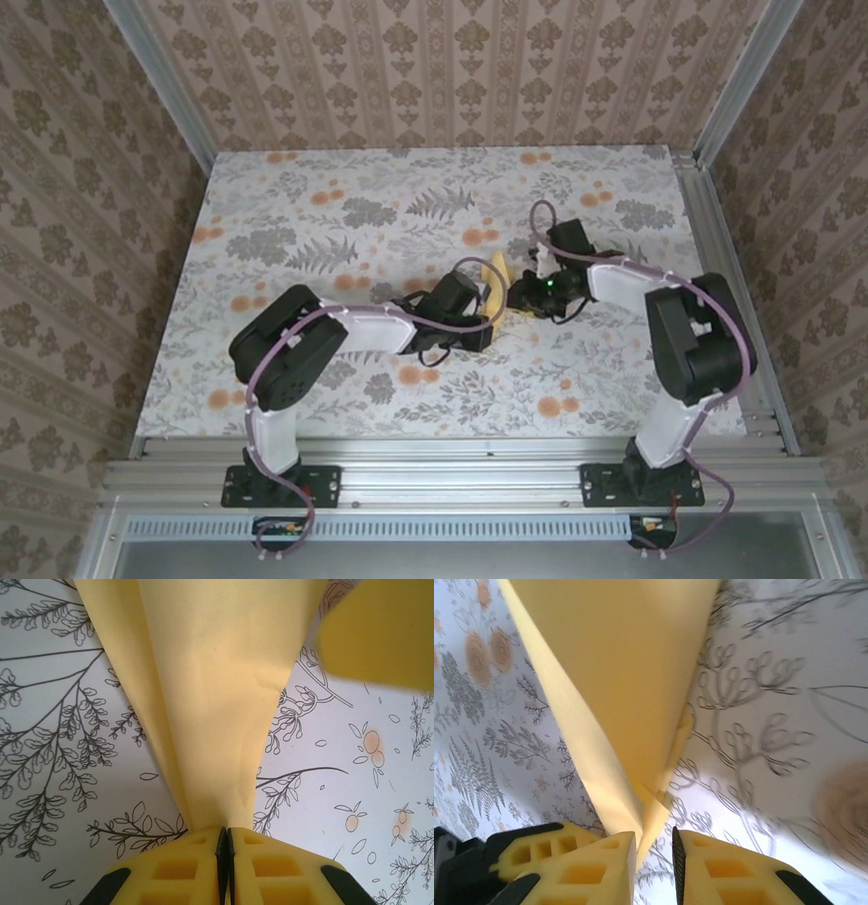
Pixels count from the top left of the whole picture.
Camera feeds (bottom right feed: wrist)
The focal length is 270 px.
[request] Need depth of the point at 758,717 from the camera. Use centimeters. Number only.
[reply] 9.0
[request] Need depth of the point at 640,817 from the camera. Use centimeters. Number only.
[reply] 11.6
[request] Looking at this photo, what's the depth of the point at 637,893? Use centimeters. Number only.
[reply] 15.8
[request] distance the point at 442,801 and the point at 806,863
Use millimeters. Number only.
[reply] 500
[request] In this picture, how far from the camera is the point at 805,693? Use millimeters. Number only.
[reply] 79
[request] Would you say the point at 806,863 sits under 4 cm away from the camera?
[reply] no
